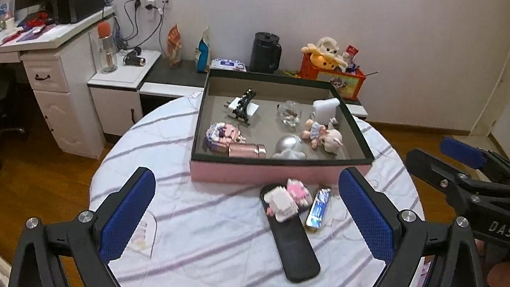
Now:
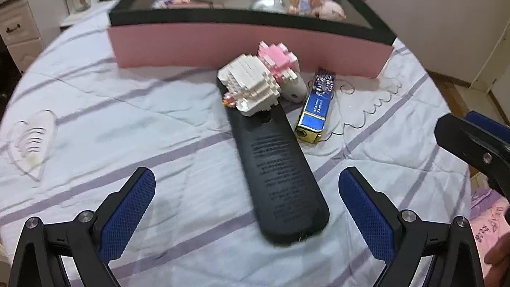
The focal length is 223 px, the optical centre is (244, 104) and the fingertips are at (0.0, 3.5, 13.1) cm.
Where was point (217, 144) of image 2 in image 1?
[263, 235]
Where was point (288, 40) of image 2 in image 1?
[303, 172]
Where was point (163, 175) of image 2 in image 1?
[236, 252]
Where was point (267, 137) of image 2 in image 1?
[289, 231]
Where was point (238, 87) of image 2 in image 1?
[277, 208]
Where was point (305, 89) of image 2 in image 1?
[312, 201]
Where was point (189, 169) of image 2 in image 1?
[249, 249]
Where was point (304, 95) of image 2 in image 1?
[310, 205]
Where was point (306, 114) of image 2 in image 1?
[311, 217]
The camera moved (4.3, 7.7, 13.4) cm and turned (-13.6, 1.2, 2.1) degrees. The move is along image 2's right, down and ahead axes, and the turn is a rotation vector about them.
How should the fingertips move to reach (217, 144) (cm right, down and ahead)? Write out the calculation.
Same point in image 1: (263, 235)
Lens distortion: too large to triangulate
Depth by eye: about 15.4 cm
Right of the camera = (x - centre x) * depth / focal length = (217 - 244) * 15.4 / 223 = -1.9 cm
Down from the camera = (y - centre y) * depth / focal length = (144 - 104) * 15.4 / 223 = 2.8 cm
From the fingertips = (right, down, depth) - fingertips = (-1.9, 2.8, 15.4) - (0.0, 3.5, 13.1) = (-1.9, -0.7, 2.3) cm
Would the fingertips close on that exact spot? no
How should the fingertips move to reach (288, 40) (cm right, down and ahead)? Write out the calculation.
Same point in image 1: (303, 172)
Lens distortion: too large to triangulate
Depth by eye: about 18.7 cm
Right of the camera: about 3.8 cm
Down from the camera: about -5.7 cm
From the fingertips = (right, down, depth) - fingertips = (3.8, -5.7, 18.7) - (0.0, 3.5, 13.1) = (3.8, -9.2, 5.6) cm
Would the fingertips close on that exact spot? no
